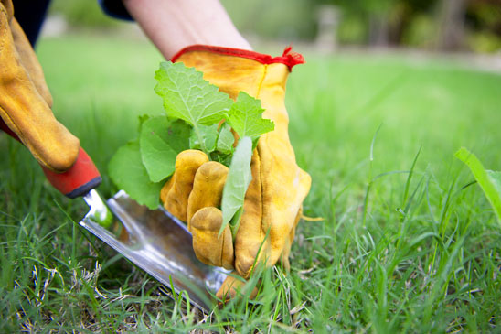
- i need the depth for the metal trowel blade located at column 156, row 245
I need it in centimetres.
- 38.7 centimeters.
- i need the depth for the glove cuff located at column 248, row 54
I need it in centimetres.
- 37.3 centimeters.
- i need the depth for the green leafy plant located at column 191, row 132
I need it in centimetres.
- 36.4 centimeters.
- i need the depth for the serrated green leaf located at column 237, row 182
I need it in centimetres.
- 30.1 centimeters.
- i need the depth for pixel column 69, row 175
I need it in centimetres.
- 35.9 centimeters.
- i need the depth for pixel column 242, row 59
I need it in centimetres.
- 37.6 centimeters.
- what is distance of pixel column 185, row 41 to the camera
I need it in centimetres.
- 40.5 centimeters.
